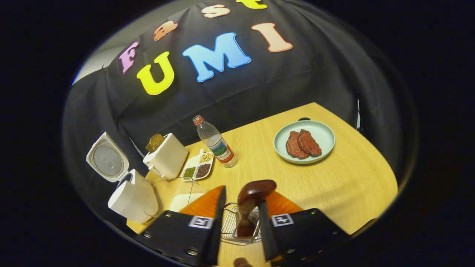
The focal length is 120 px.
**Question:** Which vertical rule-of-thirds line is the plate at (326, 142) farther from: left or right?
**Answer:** left

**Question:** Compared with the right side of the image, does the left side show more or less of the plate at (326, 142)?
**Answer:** less

